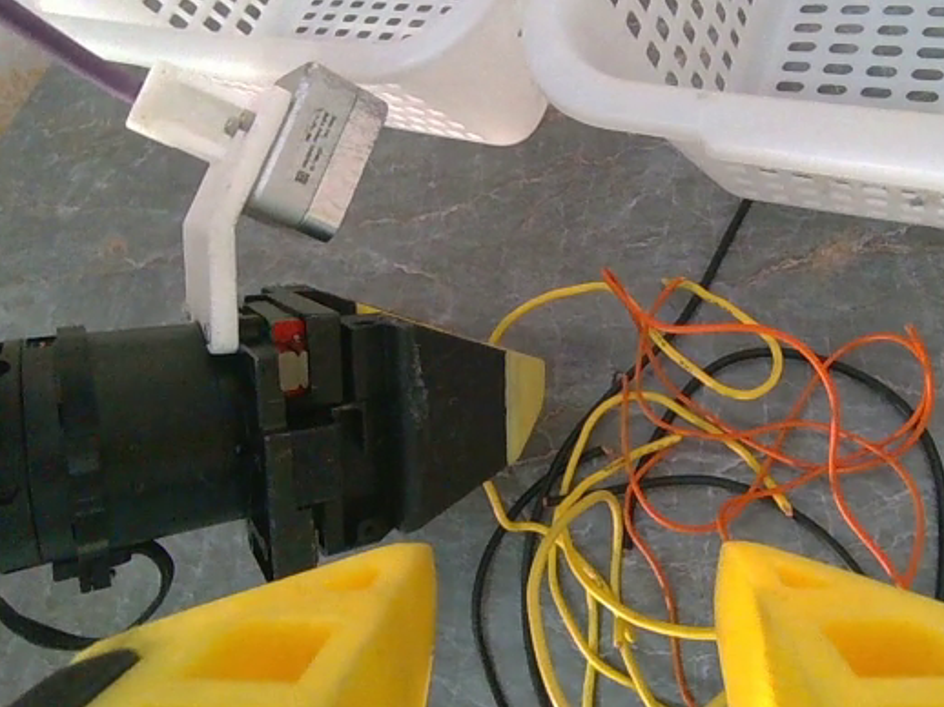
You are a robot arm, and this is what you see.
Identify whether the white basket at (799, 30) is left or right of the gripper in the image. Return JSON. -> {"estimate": "right"}
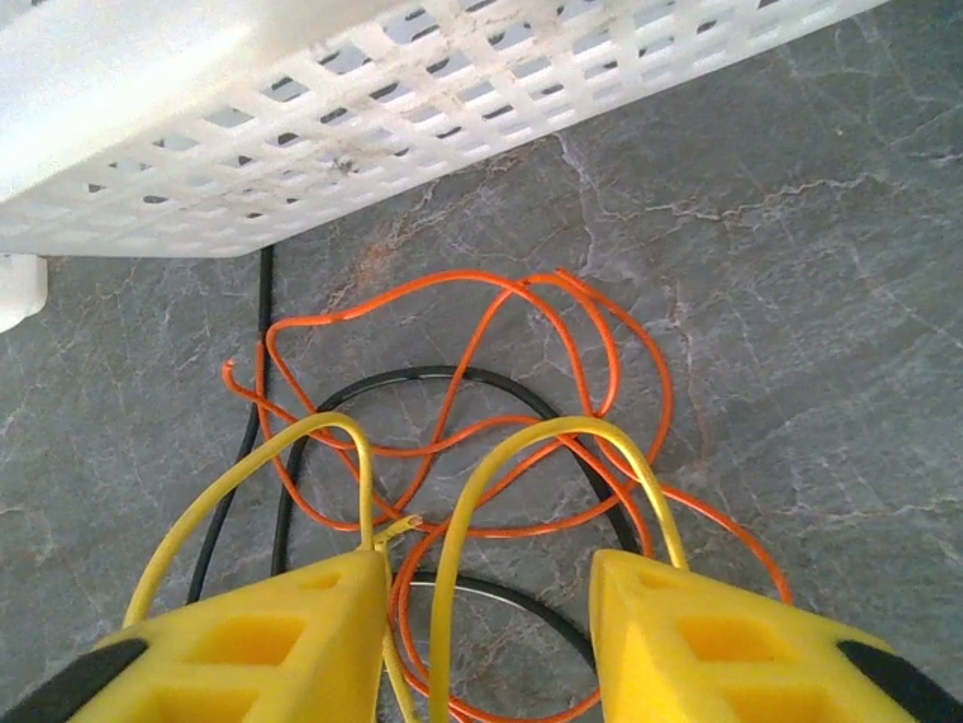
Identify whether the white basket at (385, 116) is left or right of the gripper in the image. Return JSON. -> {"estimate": "left"}
